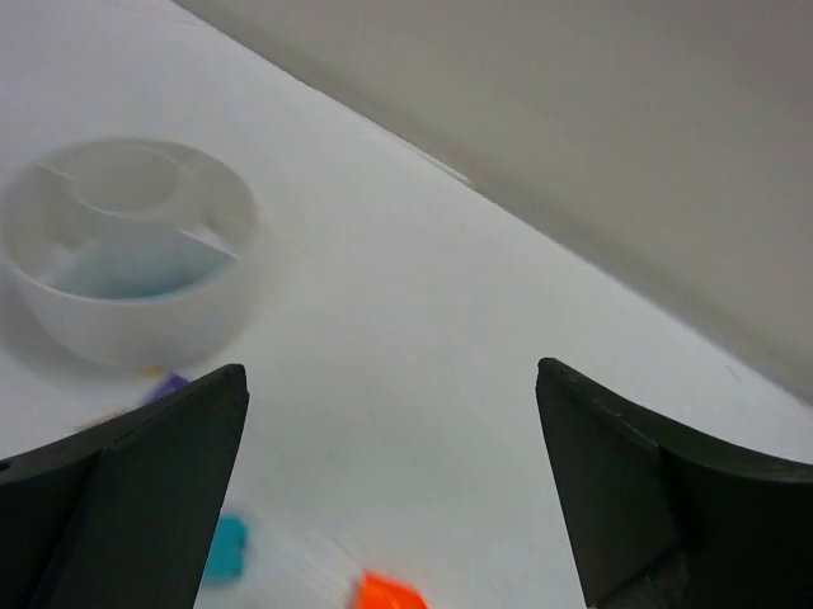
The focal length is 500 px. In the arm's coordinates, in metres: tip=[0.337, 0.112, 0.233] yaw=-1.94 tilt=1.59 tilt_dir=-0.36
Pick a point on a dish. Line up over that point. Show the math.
Dish: pixel (127, 248)
Spot straight below the gripper: (310, 560)
Error right in the image ≈ -0.140 m
Error up in the image ≈ 0.142 m
Image right, in the arm's axes = (cos(yaw), sin(yaw)) = (cos(-1.94), sin(-1.94)) = (-0.361, -0.933)
Image up, in the arm's axes = (-sin(yaw), cos(yaw)) = (0.933, -0.361)
Move = error right × image right + error up × image up = -0.140 × (-0.361, -0.933) + 0.142 × (0.933, -0.361) = (0.183, 0.079) m
New position = tip + move = (0.337, 0.112) + (0.183, 0.079) = (0.520, 0.191) m
Length of the move = √(0.183² + 0.079²) = 0.199 m
Lined up before moving (within 0.02 m)? 0.199 ≥ 0.02, so no
